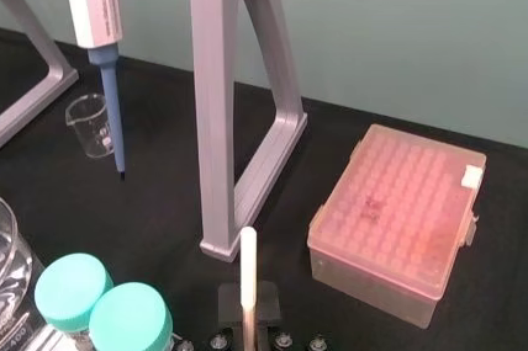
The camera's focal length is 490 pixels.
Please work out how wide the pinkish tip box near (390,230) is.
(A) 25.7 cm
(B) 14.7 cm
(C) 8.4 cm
(C) 8.4 cm

